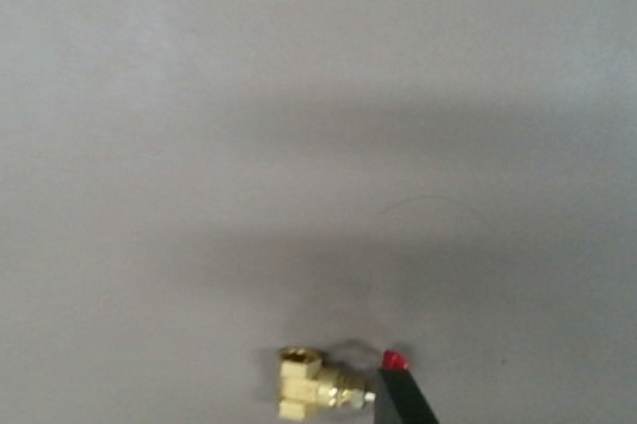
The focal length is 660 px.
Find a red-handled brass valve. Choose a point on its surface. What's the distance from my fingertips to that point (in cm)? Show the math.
Where the fingertips would meet: at (180, 404), depth ≈ 16.4 cm
Red-handled brass valve: at (319, 383), depth ≈ 37.2 cm
Forward = object depth - fingertip depth = 37.2 - 16.4 = 20.8 cm
Right of the fingertips ≈ 6.5 cm
Down from the fingertips ≈ 6.7 cm
Total distance = √(forward² + right² + down²) = √(20.8² + 6.5² + 6.7²) = 22.8 cm
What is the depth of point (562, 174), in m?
0.37
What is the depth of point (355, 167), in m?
0.38
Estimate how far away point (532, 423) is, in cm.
39.0
